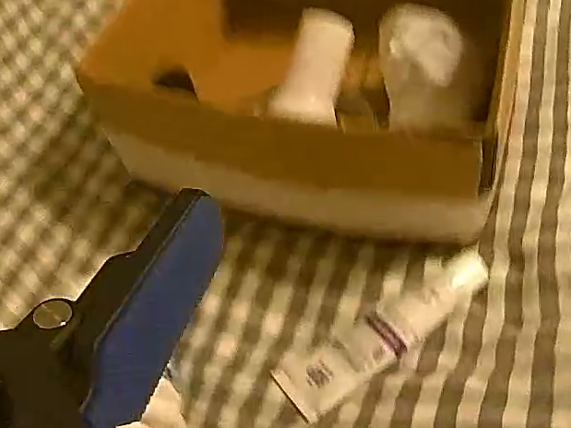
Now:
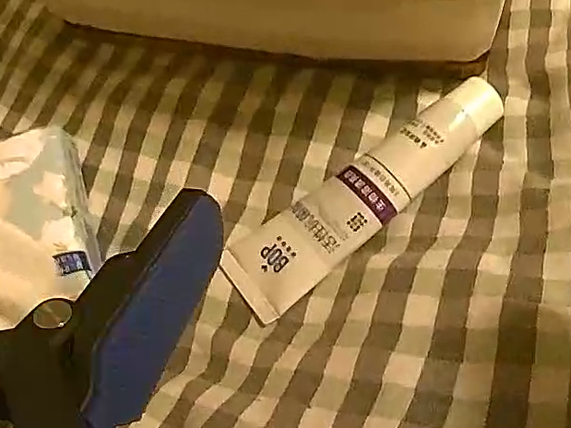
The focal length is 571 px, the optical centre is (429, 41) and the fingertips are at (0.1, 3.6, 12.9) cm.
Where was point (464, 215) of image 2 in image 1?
[456, 352]
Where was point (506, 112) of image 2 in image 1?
[490, 279]
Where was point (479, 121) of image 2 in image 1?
[469, 286]
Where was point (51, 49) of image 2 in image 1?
[124, 197]
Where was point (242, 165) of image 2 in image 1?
[290, 308]
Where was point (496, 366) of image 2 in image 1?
out of view
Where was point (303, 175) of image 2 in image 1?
[338, 319]
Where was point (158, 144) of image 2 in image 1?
[222, 286]
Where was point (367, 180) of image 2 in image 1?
[386, 325]
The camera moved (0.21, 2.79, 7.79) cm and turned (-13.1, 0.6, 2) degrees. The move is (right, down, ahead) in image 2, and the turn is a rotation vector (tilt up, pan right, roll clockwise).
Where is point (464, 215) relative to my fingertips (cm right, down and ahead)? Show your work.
Match in image 1: (456, 352)
Lens distortion: too large to triangulate
Depth by eye ≈ 18.1 cm
Right of the camera ≈ 1.1 cm
Down from the camera ≈ 5.7 cm
From the fingertips = (right, down, depth) - fingertips = (1.1, 5.7, 18.1) - (0.1, 3.6, 12.9) = (1.0, 2.1, 5.2) cm
Would closing now pinch that exact spot? no
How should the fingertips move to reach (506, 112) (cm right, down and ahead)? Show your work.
Match in image 1: (490, 279)
Lens distortion: too large to triangulate
Depth by eye ≈ 21.3 cm
Right of the camera = (x - centre x) * depth / focal length = (506 - 429) * 21.3 / 571 = 2.9 cm
Down from the camera = (y - centre y) * depth / focal length = (112 - 41) * 21.3 / 571 = 2.6 cm
From the fingertips = (right, down, depth) - fingertips = (2.9, 2.6, 21.3) - (0.1, 3.6, 12.9) = (2.8, -1.0, 8.4) cm
Would closing now pinch that exact spot? no
